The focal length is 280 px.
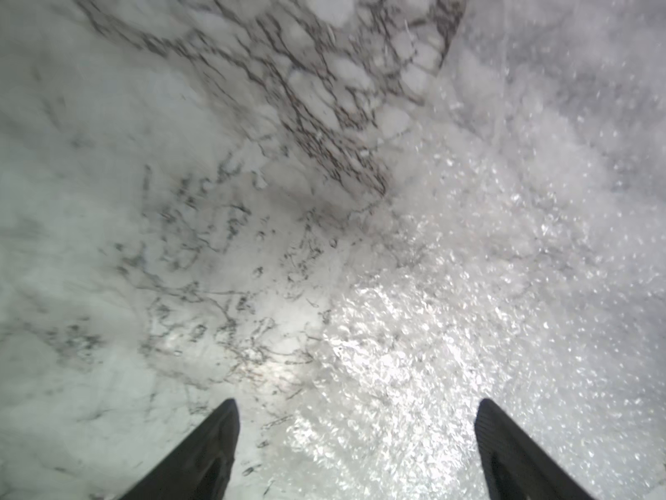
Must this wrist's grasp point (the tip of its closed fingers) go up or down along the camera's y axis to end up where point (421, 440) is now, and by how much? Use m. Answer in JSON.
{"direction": "down", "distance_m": 0.059}

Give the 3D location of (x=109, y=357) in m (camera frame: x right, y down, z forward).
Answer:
(-0.104, 0.047, 0.136)

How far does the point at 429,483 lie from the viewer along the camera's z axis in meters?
0.175

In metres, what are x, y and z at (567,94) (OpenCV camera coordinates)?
(0.136, -0.084, 0.154)

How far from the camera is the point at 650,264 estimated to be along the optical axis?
18.0cm

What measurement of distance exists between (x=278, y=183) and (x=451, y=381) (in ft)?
0.486

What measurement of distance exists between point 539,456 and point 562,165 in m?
0.160

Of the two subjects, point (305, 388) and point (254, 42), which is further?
point (305, 388)

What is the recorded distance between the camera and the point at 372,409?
6.36 inches

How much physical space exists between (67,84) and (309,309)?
0.442ft

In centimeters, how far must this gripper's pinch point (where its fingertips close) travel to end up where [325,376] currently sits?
6.2

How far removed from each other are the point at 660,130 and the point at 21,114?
338mm

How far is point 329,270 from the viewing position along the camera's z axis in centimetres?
14.7

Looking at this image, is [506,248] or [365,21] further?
[506,248]

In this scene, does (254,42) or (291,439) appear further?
(291,439)

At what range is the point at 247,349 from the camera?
0.146m

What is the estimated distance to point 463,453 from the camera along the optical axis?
17.6cm

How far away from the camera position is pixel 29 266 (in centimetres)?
12.7

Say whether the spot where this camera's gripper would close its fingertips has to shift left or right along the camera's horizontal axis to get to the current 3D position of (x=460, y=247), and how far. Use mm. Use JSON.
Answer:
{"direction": "right", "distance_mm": 68}

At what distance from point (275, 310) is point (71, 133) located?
0.362ft

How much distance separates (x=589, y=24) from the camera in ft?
0.492

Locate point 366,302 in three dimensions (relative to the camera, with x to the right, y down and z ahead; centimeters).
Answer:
(1.9, 2.7, 15.3)

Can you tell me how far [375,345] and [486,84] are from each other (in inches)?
5.76

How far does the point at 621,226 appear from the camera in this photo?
0.566 feet

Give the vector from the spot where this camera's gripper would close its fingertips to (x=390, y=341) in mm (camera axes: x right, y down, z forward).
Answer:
(27, -3, 63)
